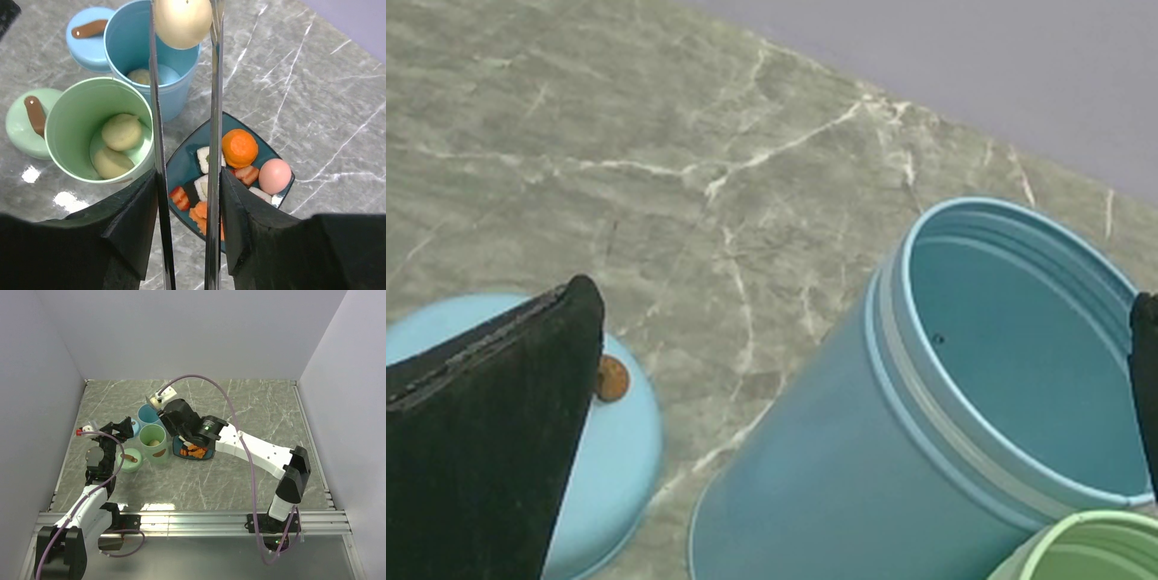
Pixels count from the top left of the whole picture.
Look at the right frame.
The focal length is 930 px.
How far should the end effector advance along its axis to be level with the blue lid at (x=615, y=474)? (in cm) 4.7
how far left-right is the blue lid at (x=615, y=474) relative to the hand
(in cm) 9.2 left
